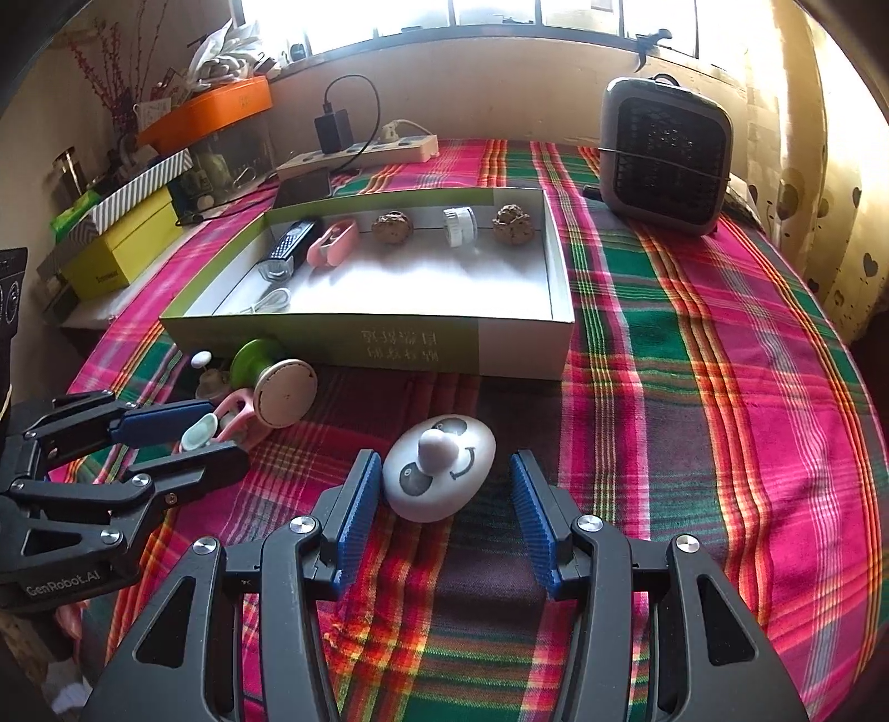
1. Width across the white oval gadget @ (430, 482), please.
about 43 millimeters
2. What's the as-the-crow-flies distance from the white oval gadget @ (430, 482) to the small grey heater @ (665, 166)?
about 283 millimeters
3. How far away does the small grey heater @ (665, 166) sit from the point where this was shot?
about 192 millimeters
